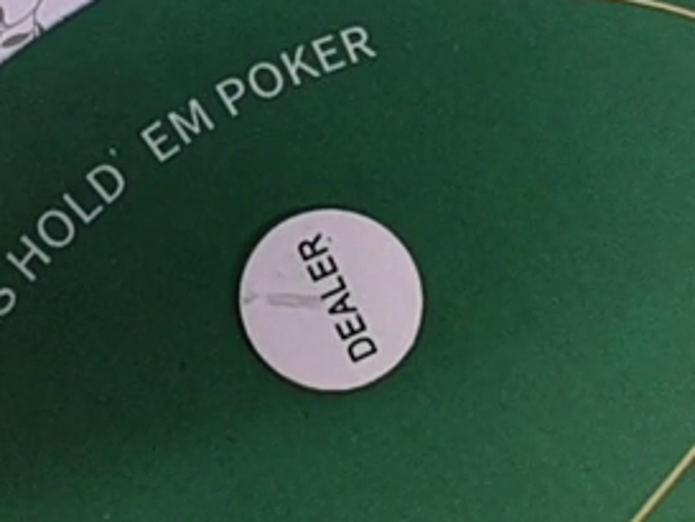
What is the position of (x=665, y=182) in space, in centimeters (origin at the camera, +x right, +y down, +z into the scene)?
(9.5, -2.2, 24.6)

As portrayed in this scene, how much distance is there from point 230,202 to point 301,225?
20 mm

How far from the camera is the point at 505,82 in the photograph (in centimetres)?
24.6

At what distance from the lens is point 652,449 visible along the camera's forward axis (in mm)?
228

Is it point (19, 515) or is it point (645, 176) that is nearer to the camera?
point (19, 515)

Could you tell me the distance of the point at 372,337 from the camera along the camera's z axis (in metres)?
0.223

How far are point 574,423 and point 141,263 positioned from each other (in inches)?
4.82

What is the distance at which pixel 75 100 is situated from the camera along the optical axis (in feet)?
0.754

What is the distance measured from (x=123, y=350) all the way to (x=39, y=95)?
7.5 cm

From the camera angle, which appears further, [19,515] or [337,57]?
[337,57]

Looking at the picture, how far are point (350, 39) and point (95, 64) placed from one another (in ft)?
0.240

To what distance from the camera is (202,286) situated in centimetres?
22.3

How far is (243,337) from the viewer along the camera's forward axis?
22.2 centimetres

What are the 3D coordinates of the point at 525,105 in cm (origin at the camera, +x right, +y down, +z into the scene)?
(5.2, -4.5, 24.6)

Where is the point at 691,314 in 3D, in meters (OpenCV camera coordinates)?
(0.099, 0.017, 0.238)

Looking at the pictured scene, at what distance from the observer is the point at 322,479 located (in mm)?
217

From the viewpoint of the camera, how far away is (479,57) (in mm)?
247

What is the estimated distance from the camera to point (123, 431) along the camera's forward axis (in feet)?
0.699

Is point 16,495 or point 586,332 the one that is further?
point 586,332

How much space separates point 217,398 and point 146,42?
0.101 metres

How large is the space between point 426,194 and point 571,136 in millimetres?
48
